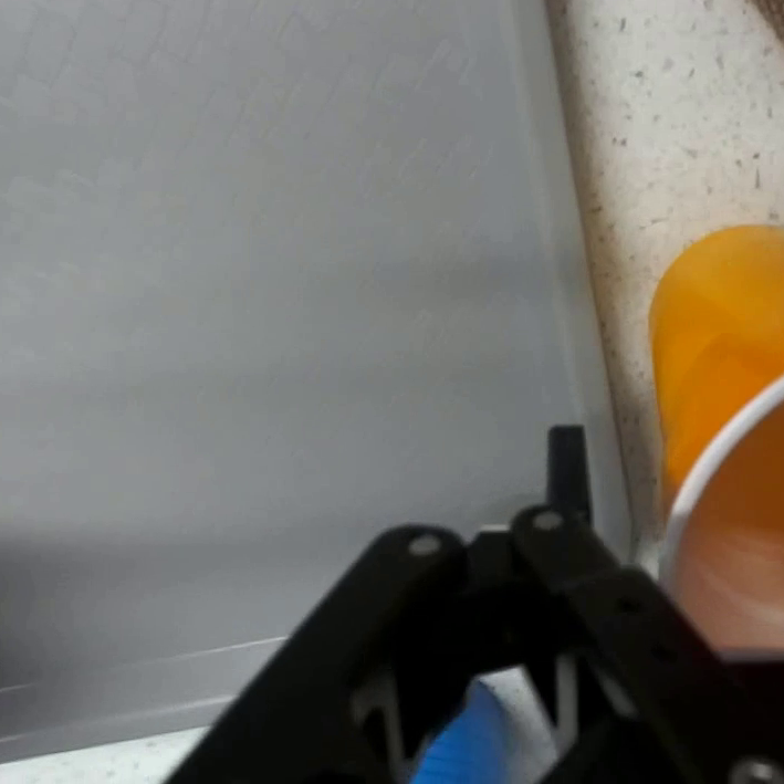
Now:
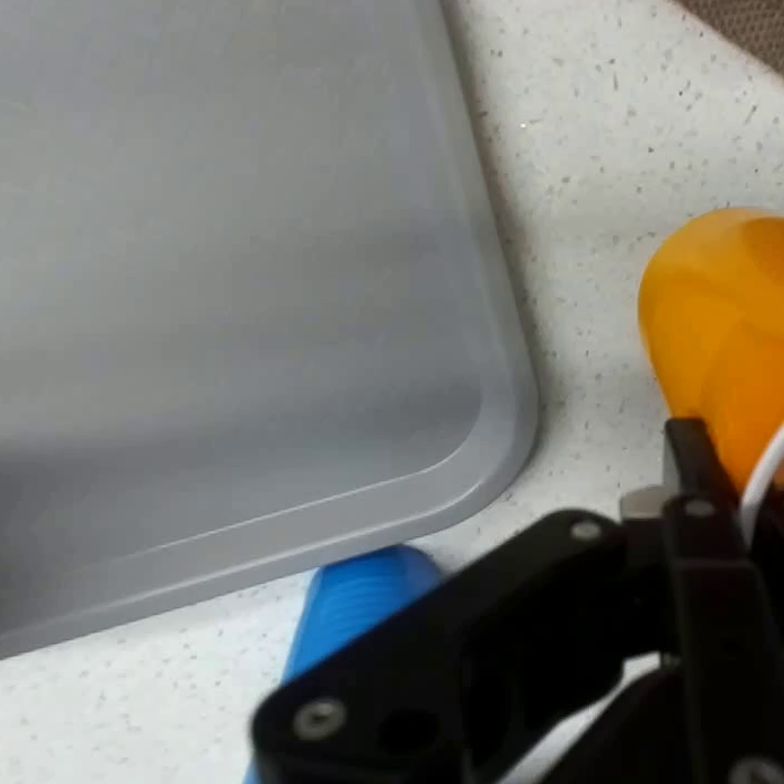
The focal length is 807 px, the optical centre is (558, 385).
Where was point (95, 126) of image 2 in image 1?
[160, 204]
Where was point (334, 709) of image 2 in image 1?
on the gripper
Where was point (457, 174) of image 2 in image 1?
[560, 278]
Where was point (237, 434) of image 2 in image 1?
[289, 541]
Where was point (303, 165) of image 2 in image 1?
[385, 257]
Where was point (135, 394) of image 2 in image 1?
[182, 491]
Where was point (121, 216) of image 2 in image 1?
[180, 302]
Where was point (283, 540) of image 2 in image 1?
hidden
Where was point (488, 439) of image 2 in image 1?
hidden
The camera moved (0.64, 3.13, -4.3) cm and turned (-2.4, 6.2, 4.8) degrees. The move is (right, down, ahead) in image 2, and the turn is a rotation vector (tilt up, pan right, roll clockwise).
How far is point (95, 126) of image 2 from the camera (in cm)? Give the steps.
In image 1: (160, 204)
Lens distortion: small
With the camera's turn undone = (160, 204) rotated by (2.4, -6.2, -4.8) degrees = (23, 196)
Shift in x = 23 - 95 = -72 px
Pixels from centre = 23 - 558 = -535 px
Depth = (focal length · move right - pixels from centre · move ahead) / shift = (807 · 0.64 - (-535) · (-4.3)) / (-72) = (516.48 - 2300.5) / (-72) = -1784.02 / (-72) = 24.8 cm
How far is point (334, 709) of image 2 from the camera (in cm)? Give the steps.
In image 1: it moves with the camera, so can't triangulate
Depth by eye ≈ 8.5 cm
